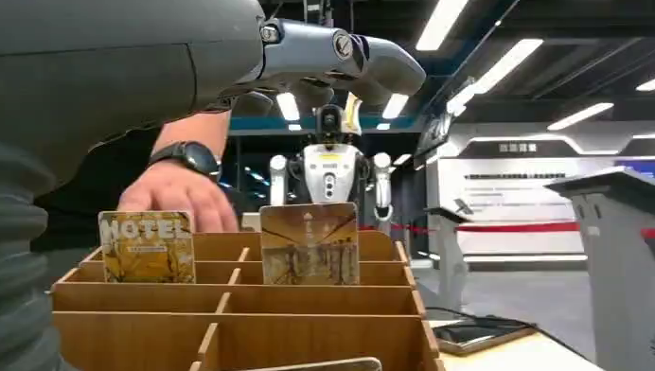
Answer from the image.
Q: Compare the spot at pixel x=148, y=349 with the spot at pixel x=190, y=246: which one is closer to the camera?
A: the spot at pixel x=148, y=349
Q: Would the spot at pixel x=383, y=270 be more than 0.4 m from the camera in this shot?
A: nope
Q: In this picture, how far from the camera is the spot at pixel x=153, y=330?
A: 0.181 m
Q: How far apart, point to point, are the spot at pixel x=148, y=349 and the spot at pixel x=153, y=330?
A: 0.009 m
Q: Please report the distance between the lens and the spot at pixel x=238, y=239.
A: 0.253 m
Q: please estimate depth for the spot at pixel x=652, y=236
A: 1.054 m
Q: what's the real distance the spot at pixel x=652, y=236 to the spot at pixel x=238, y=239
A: 1.190 m
